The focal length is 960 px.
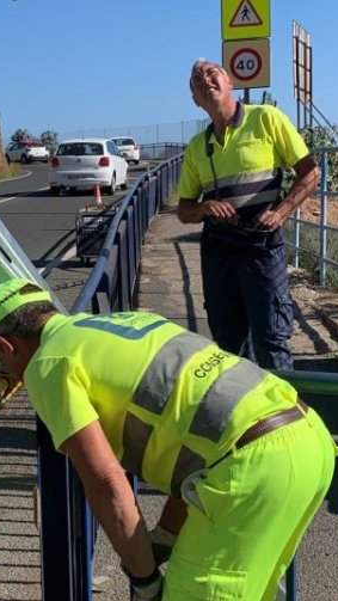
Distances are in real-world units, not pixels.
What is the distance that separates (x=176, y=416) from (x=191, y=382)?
0.08 metres

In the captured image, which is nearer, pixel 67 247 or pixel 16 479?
pixel 16 479

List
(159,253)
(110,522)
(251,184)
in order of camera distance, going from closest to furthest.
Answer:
(110,522) → (251,184) → (159,253)

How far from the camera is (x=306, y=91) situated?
15.6m

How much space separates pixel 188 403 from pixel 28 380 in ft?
1.25

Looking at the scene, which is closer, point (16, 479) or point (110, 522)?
point (110, 522)

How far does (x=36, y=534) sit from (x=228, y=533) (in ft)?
7.33

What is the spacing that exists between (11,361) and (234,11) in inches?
295

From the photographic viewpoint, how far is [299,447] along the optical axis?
2.19 metres

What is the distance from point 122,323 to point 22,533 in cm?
221

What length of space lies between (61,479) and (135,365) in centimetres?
86

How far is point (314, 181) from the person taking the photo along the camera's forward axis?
4.70 meters

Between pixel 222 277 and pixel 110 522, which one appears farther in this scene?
pixel 222 277

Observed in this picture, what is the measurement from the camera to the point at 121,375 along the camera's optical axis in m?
2.18

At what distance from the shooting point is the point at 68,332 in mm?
2244

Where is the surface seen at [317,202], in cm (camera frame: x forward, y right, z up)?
(1954, 296, 196)

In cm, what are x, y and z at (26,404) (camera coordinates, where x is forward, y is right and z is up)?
(620, -93, -68)

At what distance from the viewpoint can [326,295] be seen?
10.1m

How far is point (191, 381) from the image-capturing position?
2.19m

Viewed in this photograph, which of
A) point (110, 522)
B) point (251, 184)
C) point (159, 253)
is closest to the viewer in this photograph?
point (110, 522)

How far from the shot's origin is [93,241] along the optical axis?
12378 mm

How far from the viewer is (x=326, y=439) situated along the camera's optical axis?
2307 millimetres

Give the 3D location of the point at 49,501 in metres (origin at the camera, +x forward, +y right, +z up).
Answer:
(2.94, -0.37, -0.62)
